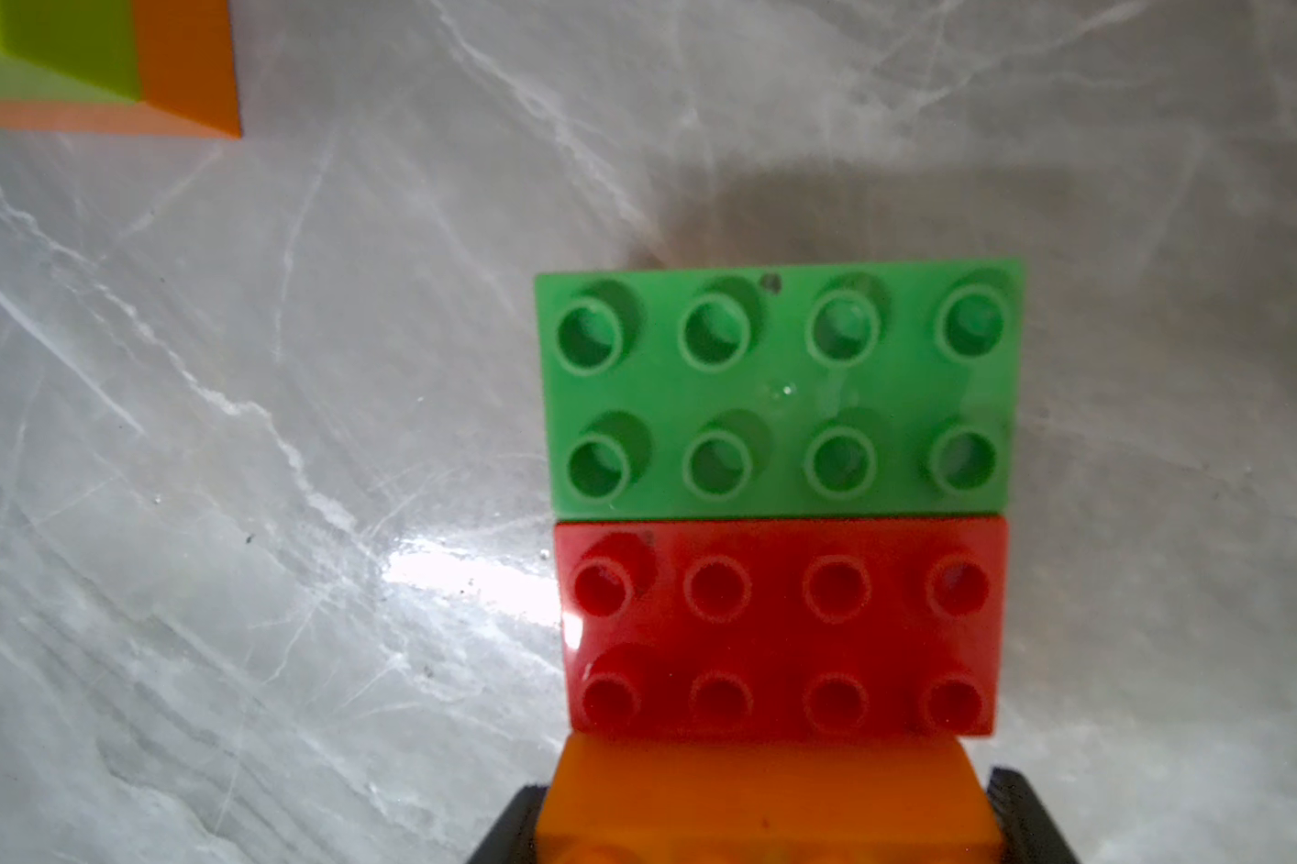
Query: open gripper how much for the red brick at (783, 627) in centimeters?
Result: 3.1
Query: How long does the red brick at (783, 627) measure from end to end in centimeters?
Result: 6.1
Query: Between the orange lego brick at (759, 810) and the green brick at (778, 389), how far is it in centimeters?
Result: 5.3
